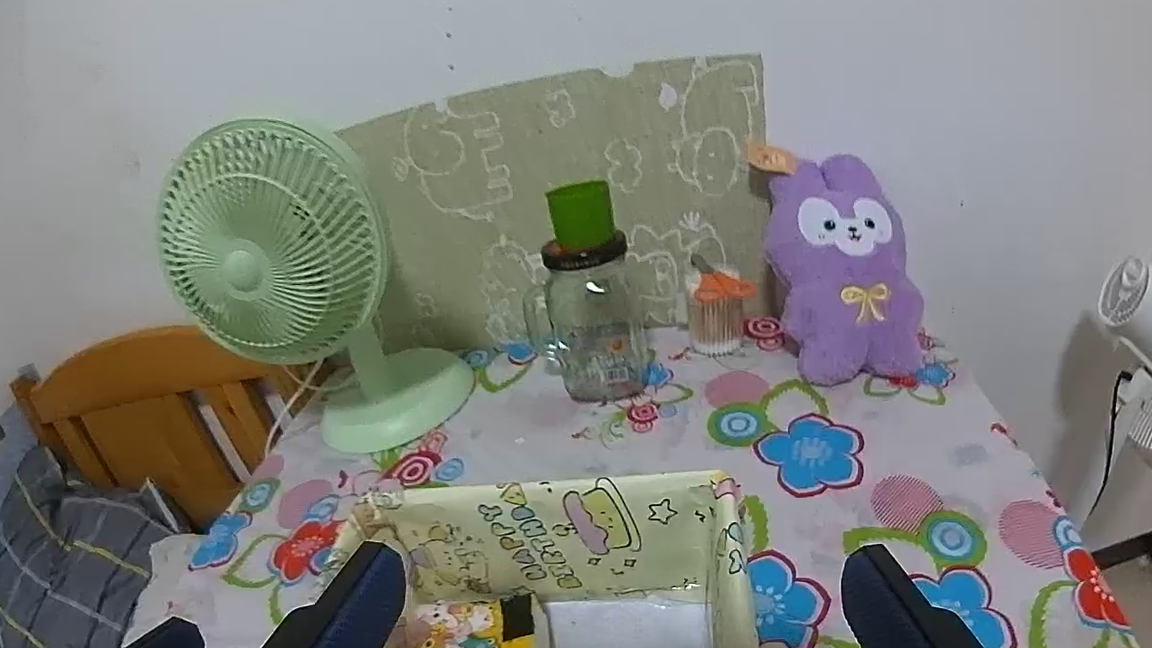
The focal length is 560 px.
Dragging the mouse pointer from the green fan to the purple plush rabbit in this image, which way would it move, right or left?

Right

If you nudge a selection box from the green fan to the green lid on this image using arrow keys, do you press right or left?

Right

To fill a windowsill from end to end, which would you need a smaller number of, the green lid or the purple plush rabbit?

The purple plush rabbit

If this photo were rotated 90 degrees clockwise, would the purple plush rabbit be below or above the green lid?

Below

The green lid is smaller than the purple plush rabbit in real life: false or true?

True

